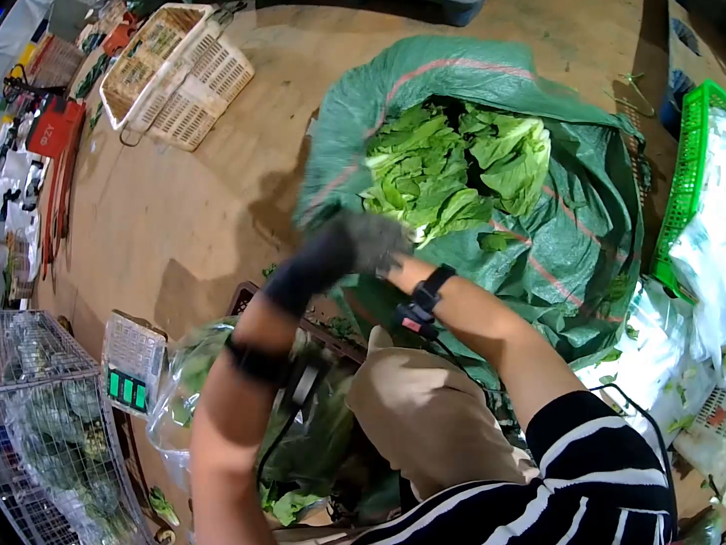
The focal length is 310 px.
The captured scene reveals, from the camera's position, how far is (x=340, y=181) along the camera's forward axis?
43.0 centimetres

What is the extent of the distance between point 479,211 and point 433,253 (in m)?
0.144

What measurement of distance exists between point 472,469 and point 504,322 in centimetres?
17.3

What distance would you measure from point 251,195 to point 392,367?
72.8cm

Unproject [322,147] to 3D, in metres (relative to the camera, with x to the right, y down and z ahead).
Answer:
(-0.064, -0.189, 0.431)

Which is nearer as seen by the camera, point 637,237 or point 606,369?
point 637,237

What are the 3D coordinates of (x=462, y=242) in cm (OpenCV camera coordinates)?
(23.2, -7.1, 68.3)

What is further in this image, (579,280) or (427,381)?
(579,280)

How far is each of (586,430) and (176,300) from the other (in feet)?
3.702

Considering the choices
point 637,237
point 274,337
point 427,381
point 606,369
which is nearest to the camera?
point 274,337

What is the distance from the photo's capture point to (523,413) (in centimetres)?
24.6

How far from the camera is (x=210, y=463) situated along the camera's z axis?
0.649 feet

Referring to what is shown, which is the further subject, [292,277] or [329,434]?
[329,434]

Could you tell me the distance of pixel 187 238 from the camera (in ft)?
3.025

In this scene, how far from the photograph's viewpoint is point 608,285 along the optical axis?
1.813 ft

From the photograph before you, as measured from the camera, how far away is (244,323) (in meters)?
0.249

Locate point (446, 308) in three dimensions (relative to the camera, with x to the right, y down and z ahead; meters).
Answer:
(0.103, 0.045, 0.363)

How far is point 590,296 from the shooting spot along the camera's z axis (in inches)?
23.12

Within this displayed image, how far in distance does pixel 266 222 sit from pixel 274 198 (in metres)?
0.071

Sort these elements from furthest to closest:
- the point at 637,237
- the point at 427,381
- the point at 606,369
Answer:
the point at 606,369
the point at 637,237
the point at 427,381

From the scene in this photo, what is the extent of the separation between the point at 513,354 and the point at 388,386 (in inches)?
5.76

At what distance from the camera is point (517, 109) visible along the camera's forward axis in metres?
0.457

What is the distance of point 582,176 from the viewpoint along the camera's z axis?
568 millimetres
